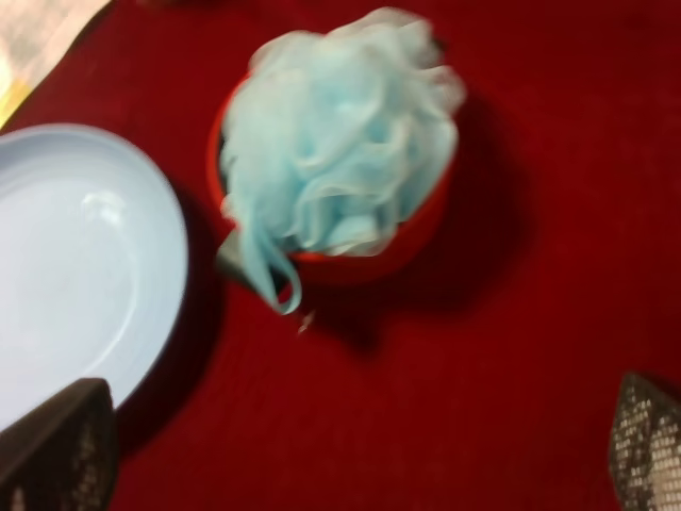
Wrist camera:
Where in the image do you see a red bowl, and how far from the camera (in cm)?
column 425, row 223, 36.9 cm
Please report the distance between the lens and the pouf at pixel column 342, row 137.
Its depth is about 31.5 cm.
